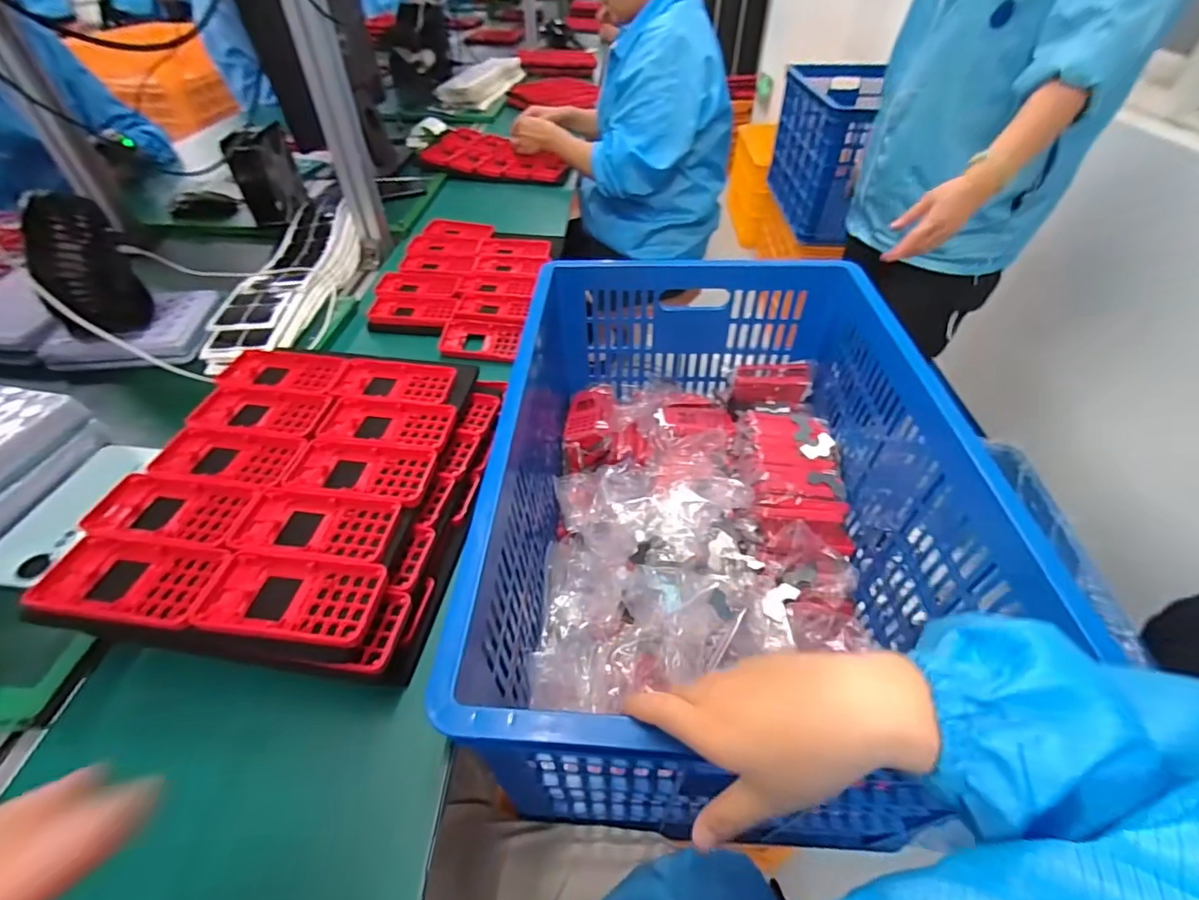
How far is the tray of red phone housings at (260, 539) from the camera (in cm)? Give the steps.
Endpoints: (24, 614), (498, 390)
Actual span ≈ 51.1 cm
Span in the image = √((498 − 24)² + (614 − 390)²) = 524 px
Focal length ≈ 510 px
Depth = focal length × actual span / span in the image = 510 × 51.1 / 524 = 49.7 cm
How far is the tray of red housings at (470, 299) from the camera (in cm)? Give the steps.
Endpoints: (375, 286), (520, 337)
Actual span ≈ 25.7 cm
Span in the image = √((520 − 375)² + (337 − 286)²) = 154 px
Depth = focal length × actual span / span in the image = 510 × 25.7 / 154 = 85.1 cm
